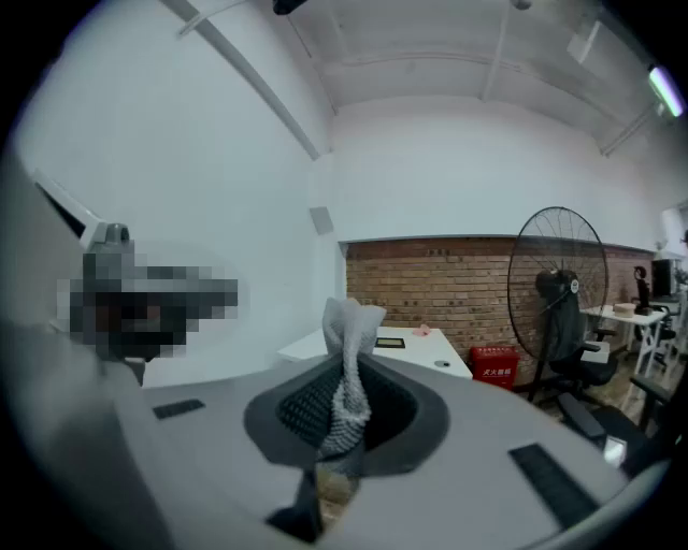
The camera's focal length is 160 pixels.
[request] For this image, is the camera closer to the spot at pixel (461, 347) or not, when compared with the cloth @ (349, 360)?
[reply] no
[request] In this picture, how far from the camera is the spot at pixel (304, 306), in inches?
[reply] 42.6
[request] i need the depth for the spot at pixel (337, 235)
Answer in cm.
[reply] 129.1
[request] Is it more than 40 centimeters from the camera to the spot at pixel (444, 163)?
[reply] yes
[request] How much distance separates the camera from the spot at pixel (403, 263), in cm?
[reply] 129.0
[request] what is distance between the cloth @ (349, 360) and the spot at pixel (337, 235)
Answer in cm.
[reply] 125.3
